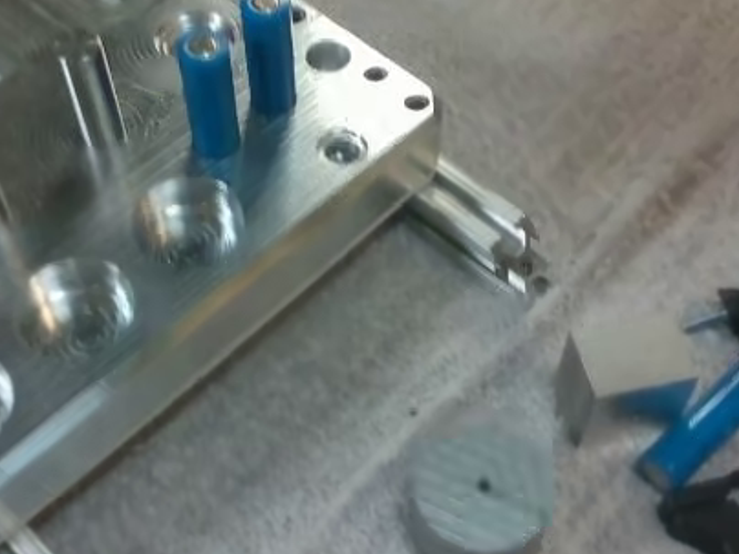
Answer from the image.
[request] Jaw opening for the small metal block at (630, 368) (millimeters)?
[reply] 34 mm
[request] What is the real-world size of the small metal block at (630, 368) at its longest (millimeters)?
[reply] 52 mm
